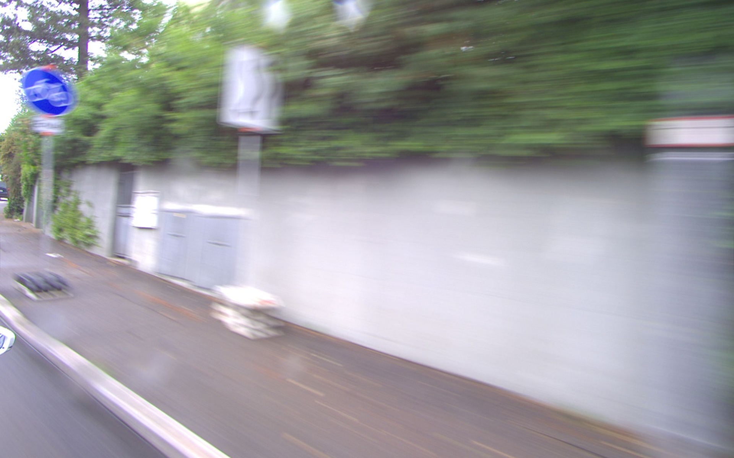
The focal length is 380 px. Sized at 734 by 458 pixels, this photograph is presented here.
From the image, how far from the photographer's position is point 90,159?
349 inches

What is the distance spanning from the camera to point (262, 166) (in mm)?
5675

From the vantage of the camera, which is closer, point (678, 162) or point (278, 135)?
point (678, 162)

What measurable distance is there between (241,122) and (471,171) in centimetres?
292

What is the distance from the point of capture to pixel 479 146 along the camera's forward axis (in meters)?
3.75

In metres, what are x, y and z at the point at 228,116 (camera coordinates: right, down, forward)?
(-1.73, -1.45, 4.64)

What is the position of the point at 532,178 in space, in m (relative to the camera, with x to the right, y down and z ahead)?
(1.57, -0.56, 3.61)

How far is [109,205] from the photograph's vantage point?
9.08 meters

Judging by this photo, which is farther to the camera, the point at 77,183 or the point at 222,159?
the point at 77,183

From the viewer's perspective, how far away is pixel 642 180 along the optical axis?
314cm

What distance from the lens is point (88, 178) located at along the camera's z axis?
10038mm

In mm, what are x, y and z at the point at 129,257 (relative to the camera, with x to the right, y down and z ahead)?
(-5163, 377, 8145)

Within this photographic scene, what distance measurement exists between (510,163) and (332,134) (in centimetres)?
216

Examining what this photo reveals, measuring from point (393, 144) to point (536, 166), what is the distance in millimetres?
1497

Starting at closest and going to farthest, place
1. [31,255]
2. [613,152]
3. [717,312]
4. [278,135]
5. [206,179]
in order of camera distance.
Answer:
1. [717,312]
2. [613,152]
3. [278,135]
4. [206,179]
5. [31,255]

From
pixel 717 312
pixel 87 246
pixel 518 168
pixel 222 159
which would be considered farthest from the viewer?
pixel 87 246

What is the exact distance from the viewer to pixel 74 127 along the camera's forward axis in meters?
9.36

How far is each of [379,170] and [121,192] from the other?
740 centimetres

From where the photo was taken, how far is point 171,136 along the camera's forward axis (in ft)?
22.5

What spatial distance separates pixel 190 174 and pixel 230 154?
68.9 inches

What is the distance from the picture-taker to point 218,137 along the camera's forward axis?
5.70 m

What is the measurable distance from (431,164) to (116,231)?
820 cm

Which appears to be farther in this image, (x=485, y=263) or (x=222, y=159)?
(x=222, y=159)
